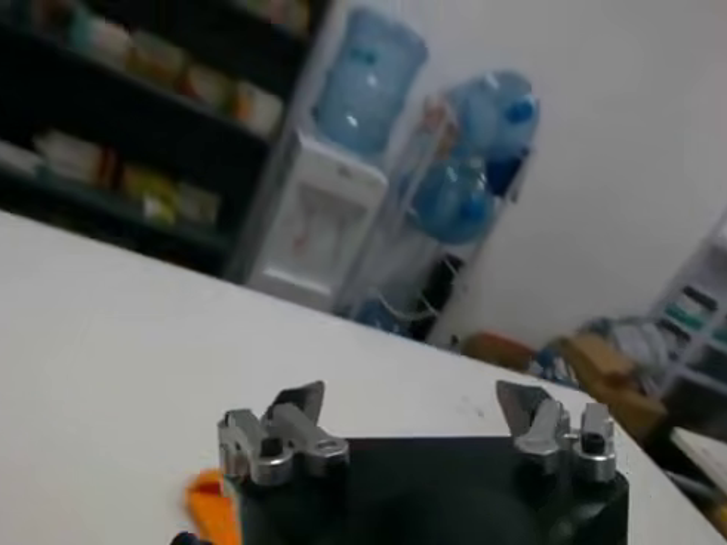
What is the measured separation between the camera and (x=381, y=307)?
1830mm

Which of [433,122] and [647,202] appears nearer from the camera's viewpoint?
[433,122]

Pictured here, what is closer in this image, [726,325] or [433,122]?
[433,122]

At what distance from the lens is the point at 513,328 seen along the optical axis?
233.0 centimetres

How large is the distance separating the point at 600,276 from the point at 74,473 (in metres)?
2.389

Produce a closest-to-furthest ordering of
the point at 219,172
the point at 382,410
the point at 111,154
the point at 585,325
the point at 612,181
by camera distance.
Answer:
the point at 382,410
the point at 111,154
the point at 219,172
the point at 612,181
the point at 585,325

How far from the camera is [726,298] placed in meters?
2.373

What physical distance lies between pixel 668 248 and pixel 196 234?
2.152 meters

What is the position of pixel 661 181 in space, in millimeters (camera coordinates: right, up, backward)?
(1353, 413, -2142)

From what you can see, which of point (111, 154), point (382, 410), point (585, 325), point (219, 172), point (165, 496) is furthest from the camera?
point (585, 325)

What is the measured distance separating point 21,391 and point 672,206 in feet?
8.347

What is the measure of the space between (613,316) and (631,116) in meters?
0.996

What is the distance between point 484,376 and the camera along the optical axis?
29.44 inches

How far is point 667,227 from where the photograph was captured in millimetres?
2254

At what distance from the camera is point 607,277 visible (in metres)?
2.316

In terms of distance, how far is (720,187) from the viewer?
7.258ft

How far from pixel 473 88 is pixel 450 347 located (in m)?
1.174

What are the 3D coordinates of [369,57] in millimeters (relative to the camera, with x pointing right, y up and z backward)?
(19, 617, -1409)

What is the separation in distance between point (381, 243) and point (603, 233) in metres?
1.059

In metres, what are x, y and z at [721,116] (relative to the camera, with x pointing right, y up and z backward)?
(1.576, 0.686, -2.056)

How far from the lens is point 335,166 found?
1.459 metres

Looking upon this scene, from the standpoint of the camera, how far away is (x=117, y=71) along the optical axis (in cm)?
137.0

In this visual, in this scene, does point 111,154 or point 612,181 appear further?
point 612,181
